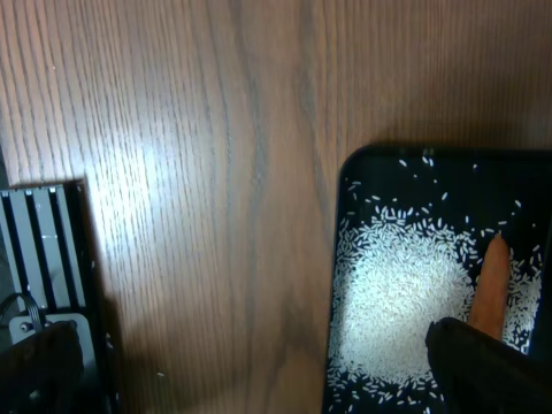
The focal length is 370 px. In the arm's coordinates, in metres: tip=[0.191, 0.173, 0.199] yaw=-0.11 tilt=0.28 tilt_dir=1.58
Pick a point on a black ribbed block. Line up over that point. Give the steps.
Black ribbed block: at (53, 259)
Spot straight below the gripper: (258, 201)
Error right in the picture ≈ -0.169 m
Error up in the picture ≈ -0.049 m
Picture right, in the arm's axes = (cos(yaw), sin(yaw)) = (cos(-0.11), sin(-0.11)) = (0.994, -0.110)
Picture up, in the arm's axes = (-sin(yaw), cos(yaw)) = (0.110, 0.994)
Move = error right * picture right + error up * picture up = -0.169 * (0.994, -0.110) + (-0.049) * (0.110, 0.994) = (-0.173, -0.030) m
Target = tip + move = (0.191, 0.173) + (-0.173, -0.030) = (0.018, 0.143) m
Distance to move = sqrt((-0.173)^2 + (-0.030)^2) = 0.176 m
Lined up to begin with (within 0.02 m)? 0.176 >= 0.02, so no
